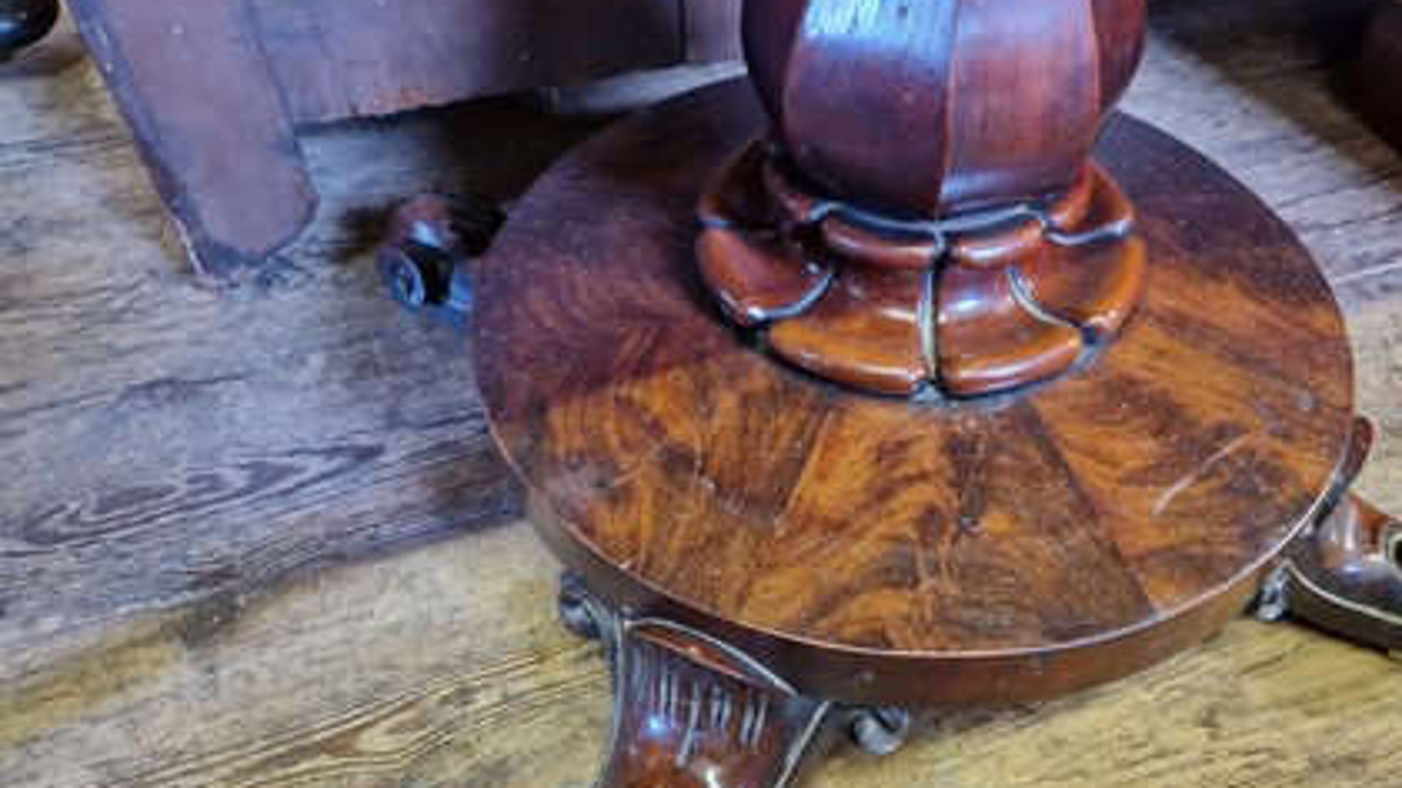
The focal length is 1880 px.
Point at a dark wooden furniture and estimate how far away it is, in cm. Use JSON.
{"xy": [909, 378], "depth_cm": 97.6}
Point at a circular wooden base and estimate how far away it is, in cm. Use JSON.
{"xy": [929, 475], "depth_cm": 95.2}
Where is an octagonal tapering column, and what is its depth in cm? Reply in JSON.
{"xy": [939, 105], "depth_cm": 91.2}
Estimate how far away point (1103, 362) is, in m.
1.01
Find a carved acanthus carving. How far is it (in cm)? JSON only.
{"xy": [919, 278], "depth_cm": 99.3}
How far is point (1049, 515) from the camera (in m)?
0.94
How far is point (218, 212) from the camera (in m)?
1.33
